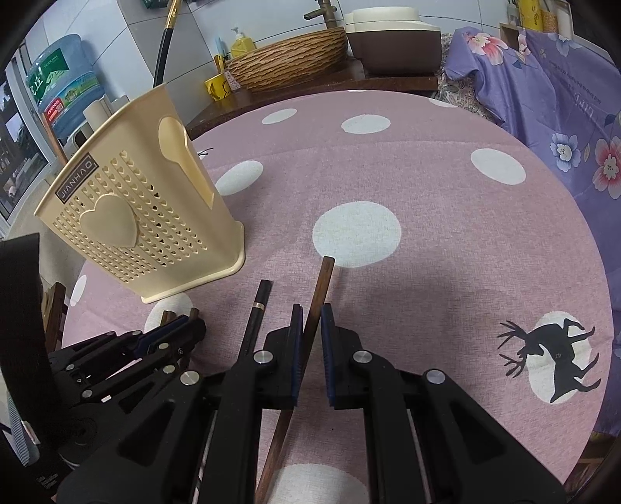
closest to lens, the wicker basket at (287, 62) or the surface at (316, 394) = surface at (316, 394)
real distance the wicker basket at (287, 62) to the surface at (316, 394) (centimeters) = 65.7
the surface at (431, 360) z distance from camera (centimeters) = 11.6
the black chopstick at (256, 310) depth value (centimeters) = 16.4
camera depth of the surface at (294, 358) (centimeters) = 7.9
